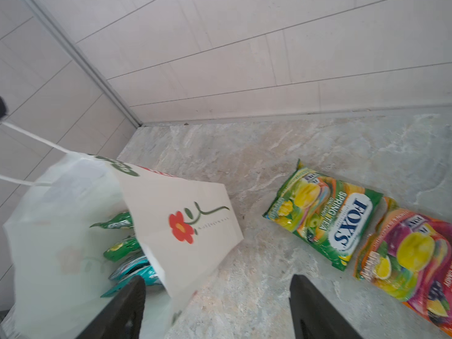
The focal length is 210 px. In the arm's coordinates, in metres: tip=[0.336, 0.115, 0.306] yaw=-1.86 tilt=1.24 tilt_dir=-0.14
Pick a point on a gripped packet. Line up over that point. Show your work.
Gripped packet: at (446, 269)
Where the gripper would land: below the image
Gap right in the image ≈ 0.196 m
Gap up in the image ≈ 0.056 m
Image right, in the arm's axes = (cos(yaw), sin(yaw)) = (cos(-1.86), sin(-1.86)) = (-0.285, -0.958)
Image up, in the arm's axes = (-sin(yaw), cos(yaw)) = (0.958, -0.285)
Move = gap right · image right + gap up · image up = 0.196 · (-0.285, -0.958) + 0.056 · (0.958, -0.285) = (-0.002, -0.204) m
Target = tip + move = (0.336, 0.115) + (-0.002, -0.204) = (0.334, -0.089) m
Distance to move = √((-0.002)² + (-0.204)²) = 0.204 m
Lined up before the move (within 0.02 m)? 0.204 ≥ 0.02, so no
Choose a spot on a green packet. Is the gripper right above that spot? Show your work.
Green packet: at (322, 208)
Where the gripper would land: below the image
Gap right in the image ≈ 0.090 m
Gap up in the image ≈ 0.161 m
Image right, in the arm's axes = (cos(yaw), sin(yaw)) = (cos(-1.86), sin(-1.86)) = (-0.285, -0.958)
Image up, in the arm's axes = (-sin(yaw), cos(yaw)) = (0.958, -0.285)
Move = gap right · image right + gap up · image up = 0.090 · (-0.285, -0.958) + 0.161 · (0.958, -0.285) = (0.129, -0.132) m
Target = tip + move = (0.336, 0.115) + (0.129, -0.132) = (0.465, -0.017) m
Distance to move = √(0.129² + (-0.132)²) = 0.185 m
Lined up (within 0.02 m)? 0.185 ≥ 0.02, so no
